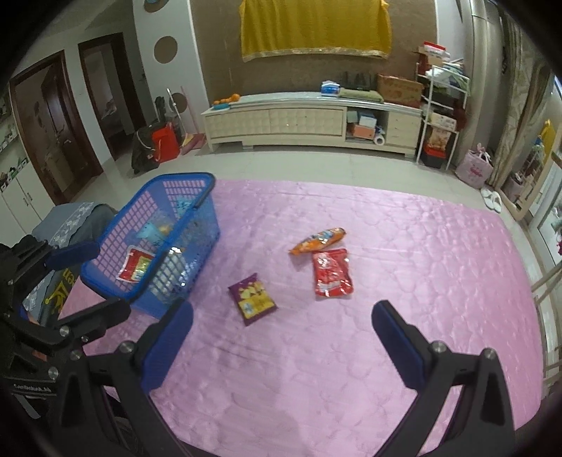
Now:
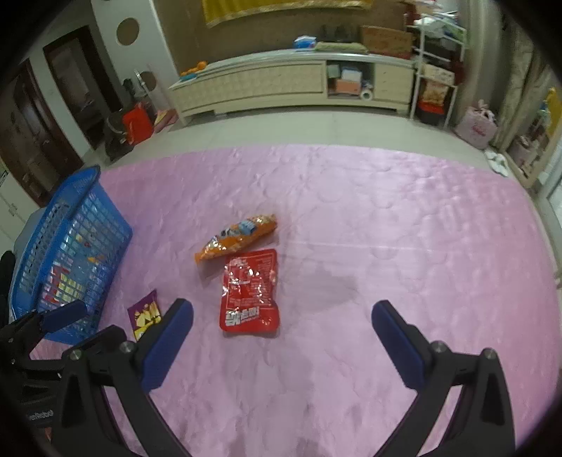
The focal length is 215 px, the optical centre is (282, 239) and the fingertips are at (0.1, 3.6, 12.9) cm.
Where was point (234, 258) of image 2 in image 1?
[318, 253]
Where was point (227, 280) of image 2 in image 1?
[315, 266]
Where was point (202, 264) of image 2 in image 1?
[293, 256]
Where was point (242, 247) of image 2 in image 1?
[324, 247]
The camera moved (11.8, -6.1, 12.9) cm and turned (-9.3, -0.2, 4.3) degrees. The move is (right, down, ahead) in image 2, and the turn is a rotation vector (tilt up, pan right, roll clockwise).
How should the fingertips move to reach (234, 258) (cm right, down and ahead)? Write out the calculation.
Same point in image 1: (318, 253)
Lens distortion: small
Corrected for the turn = (318, 253) rotated by (9.3, 0.2, -4.3) degrees = (319, 215)
Parallax in x = 319 − 234 = 85 px
Pixels from centre = 319 − 282 = 37 px
Depth = (focal length × move right − pixels from centre × move ahead) ÷ parallax = (215 × 11.8 − 37 × 12.9) ÷ 85 = (2537 − 477.3) ÷ 85 = 2059.7 ÷ 85 = 24.2 cm
Right of the camera = (x − centre x) × depth ÷ focal length = (234 − 282) × 24.2 ÷ 215 = -5.4 cm
Down from the camera = (y − centre y) × depth ÷ focal length = (258 − 239) × 24.2 ÷ 215 = 2.1 cm
Offset = (right, down, depth) − fingertips = (-5.4, 2.1, 24.2) − (0.1, 3.6, 12.9) = (-5.5, -1.5, 11.3) cm
Would closing now pinch that exact spot? no
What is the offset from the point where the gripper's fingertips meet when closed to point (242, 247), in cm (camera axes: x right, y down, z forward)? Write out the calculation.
Same point in image 1: (324, 247)
Lens distortion: small
Corrected for the turn = (324, 247) rotated by (9.3, 0.2, -4.3) degrees = (324, 209)
Parallax in x = 324 − 242 = 82 px
Pixels from centre = 324 − 282 = 42 px
Depth = (focal length × move right − pixels from centre × move ahead) ÷ parallax = (215 × 11.8 − 42 × 12.9) ÷ 82 = (2537 − 541.8) ÷ 82 = 1995.2 ÷ 82 = 24.3 cm
Right of the camera = (x − centre x) × depth ÷ focal length = (242 − 282) × 24.3 ÷ 215 = -4.5 cm
Down from the camera = (y − centre y) × depth ÷ focal length = (247 − 239) × 24.3 ÷ 215 = 0.9 cm
Offset = (right, down, depth) − fingertips = (-4.5, 0.9, 24.3) − (0.1, 3.6, 12.9) = (-4.6, -2.7, 11.4) cm
Would closing now pinch that exact spot? no
